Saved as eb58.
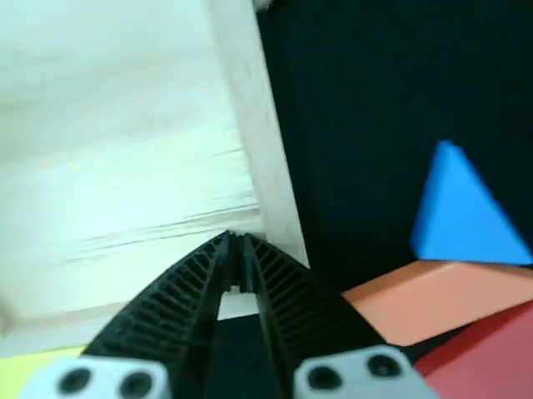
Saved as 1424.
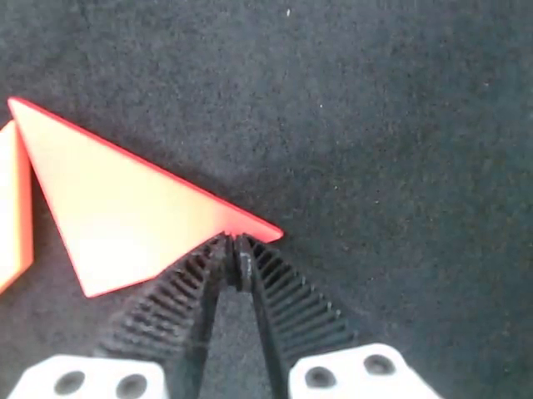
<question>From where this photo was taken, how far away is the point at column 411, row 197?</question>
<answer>~13.0 centimeters</answer>
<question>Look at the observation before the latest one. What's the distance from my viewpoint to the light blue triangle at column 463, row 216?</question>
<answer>~11.6 centimeters</answer>
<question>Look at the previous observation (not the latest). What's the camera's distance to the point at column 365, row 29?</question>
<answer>~9.5 centimeters</answer>
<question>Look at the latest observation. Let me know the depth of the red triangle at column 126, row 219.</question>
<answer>~12.4 centimeters</answer>
